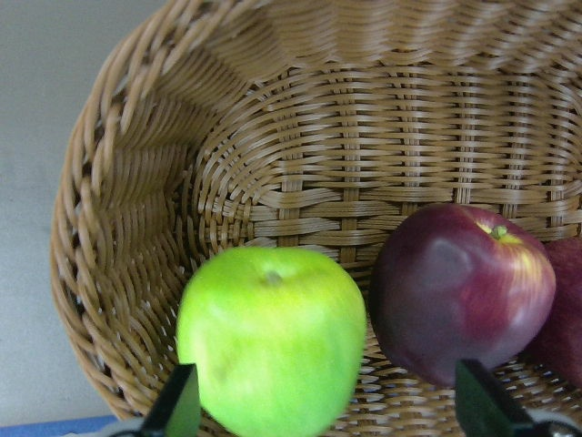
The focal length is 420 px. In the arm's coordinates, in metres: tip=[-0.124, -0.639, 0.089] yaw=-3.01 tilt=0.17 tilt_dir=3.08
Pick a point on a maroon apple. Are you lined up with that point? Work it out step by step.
Maroon apple: pixel (556, 348)
Spot straight below the gripper: (319, 360)
Error right in the image ≈ 0.129 m
Error up in the image ≈ -0.020 m (as if seen from straight overhead; perspective puts the point's pixel above the landing spot)
Image right, in the arm's axes = (cos(yaw), sin(yaw)) = (cos(-3.01), sin(-3.01)) = (-0.991, -0.131)
Image up, in the arm's axes = (-sin(yaw), cos(yaw)) = (0.131, -0.991)
Move = error right * image right + error up * image up = 0.129 * (-0.991, -0.131) + (-0.020) * (0.131, -0.991) = (-0.130, 0.003) m
Goal = tip + move = (-0.124, -0.639) + (-0.130, 0.003) = (-0.254, -0.636) m
Distance to move = sqrt((-0.130)^2 + 0.003^2) = 0.130 m
Lined up (within 0.02 m)? 0.130 >= 0.02, so no
